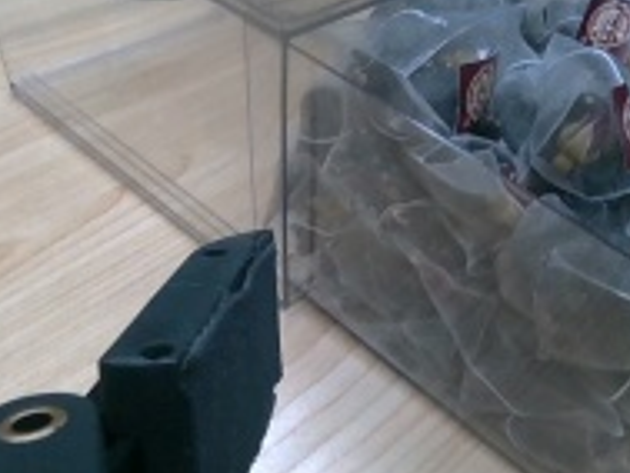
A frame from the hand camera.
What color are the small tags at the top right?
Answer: Red
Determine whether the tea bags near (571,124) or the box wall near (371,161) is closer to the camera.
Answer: tea bags
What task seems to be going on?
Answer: The gripper seems to be reaching toward a clear box of mesh bags, perhaps to handle the box or take a bag.
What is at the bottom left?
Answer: It is a black gripper finger.
